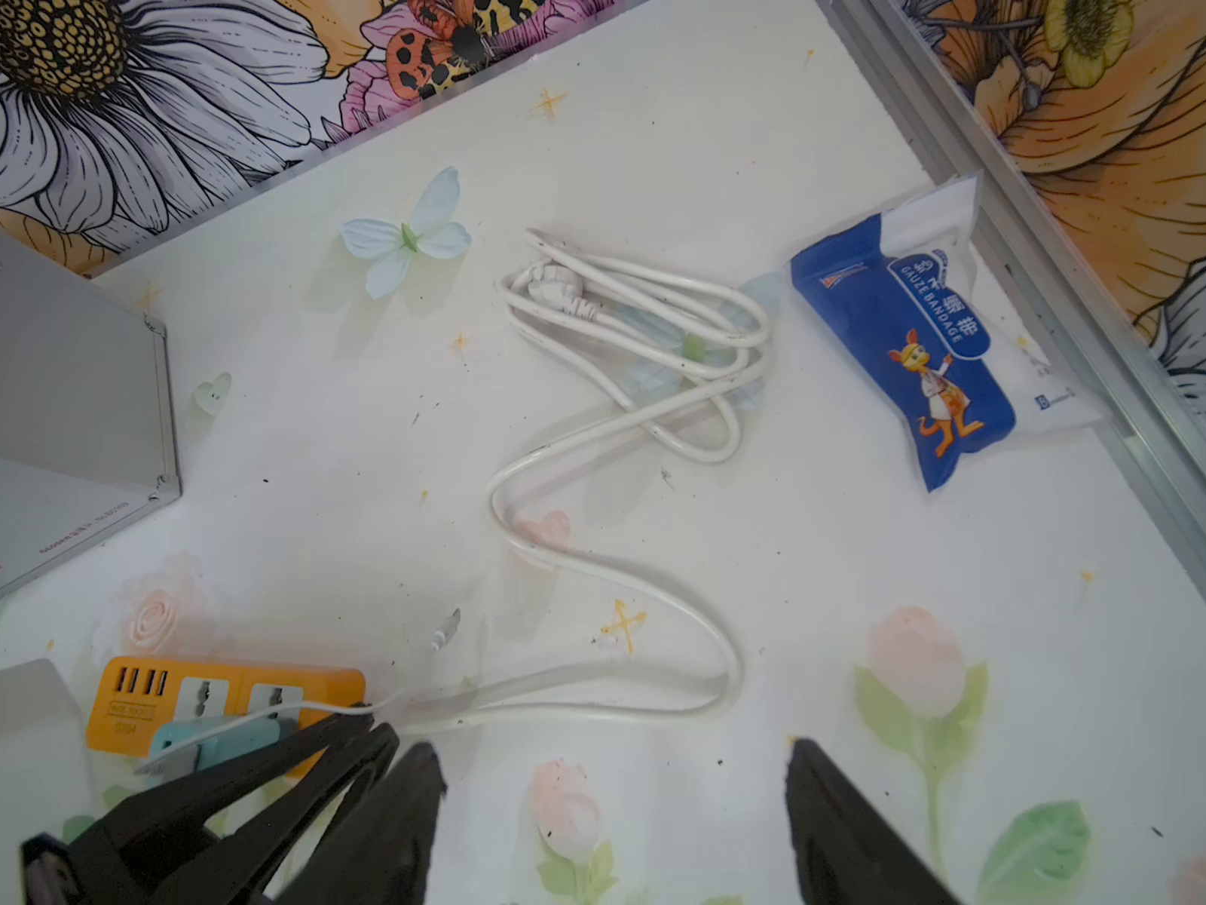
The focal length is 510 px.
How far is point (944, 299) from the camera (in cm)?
25.2
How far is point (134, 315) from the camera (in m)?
0.394
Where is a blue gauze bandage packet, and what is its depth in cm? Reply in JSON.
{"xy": [943, 347], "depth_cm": 24.8}
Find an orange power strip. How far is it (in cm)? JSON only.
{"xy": [154, 692], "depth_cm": 29.7}
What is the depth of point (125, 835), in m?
0.166
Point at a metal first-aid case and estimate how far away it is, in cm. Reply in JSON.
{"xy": [38, 454], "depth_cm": 29.5}
